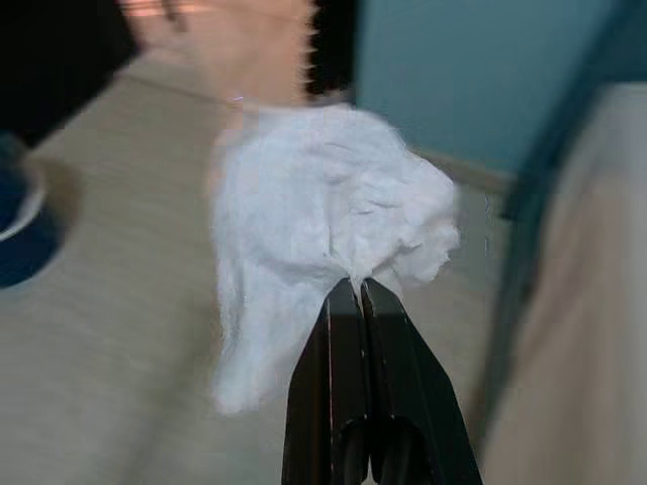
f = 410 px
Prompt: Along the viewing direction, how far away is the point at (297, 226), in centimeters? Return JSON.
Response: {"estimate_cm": 13.5}

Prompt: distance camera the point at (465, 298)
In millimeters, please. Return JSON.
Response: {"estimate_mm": 909}

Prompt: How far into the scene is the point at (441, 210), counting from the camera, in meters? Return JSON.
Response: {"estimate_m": 0.136}

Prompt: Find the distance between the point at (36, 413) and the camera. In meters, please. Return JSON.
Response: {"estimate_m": 0.830}

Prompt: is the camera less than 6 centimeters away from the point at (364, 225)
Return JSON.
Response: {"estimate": false}

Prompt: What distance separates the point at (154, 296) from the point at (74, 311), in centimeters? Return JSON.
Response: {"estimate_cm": 17.7}

